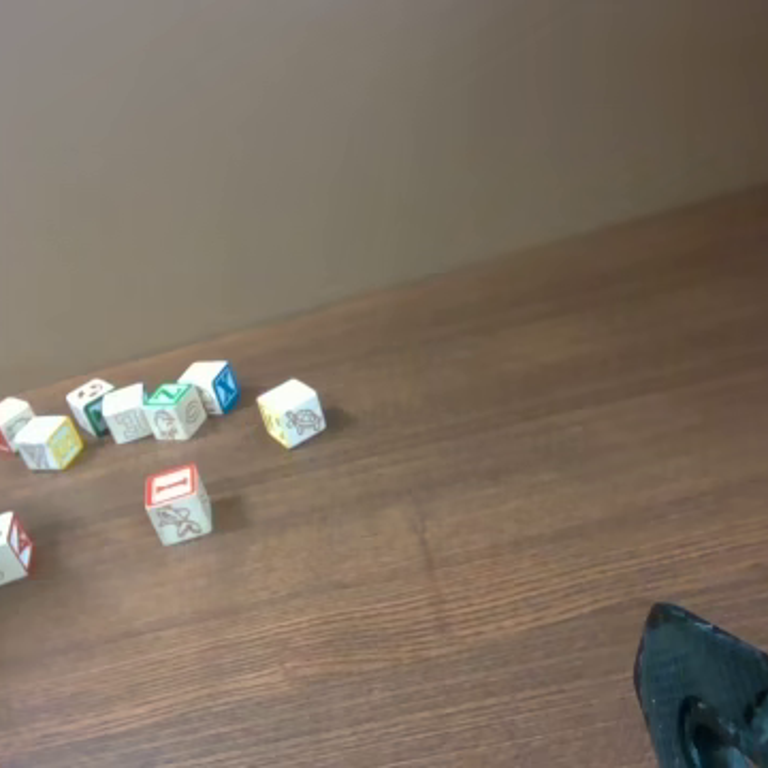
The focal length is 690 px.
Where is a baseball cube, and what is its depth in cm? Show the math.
Position in the image: (173, 489)
Edges: (166, 470), (189, 539)
Size in pixels = sqrt((189 - 166)^2 + (539 - 470)^2) = 73 px
Physical size: about 4.2 cm
Depth = focal length * physical size / size in pixels = 690 * 4.2 / 73 = 39.7 cm
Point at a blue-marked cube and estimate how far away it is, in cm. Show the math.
Position in the image: (208, 374)
Edges: (196, 363), (234, 406)
Size in pixels = sqrt((234 - 196)^2 + (406 - 363)^2) = 57 px
Physical size: about 4.3 cm
Depth = focal length * physical size / size in pixels = 690 * 4.3 / 57 = 52.1 cm
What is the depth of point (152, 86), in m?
0.530
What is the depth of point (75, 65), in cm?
51.7
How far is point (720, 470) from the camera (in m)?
0.342
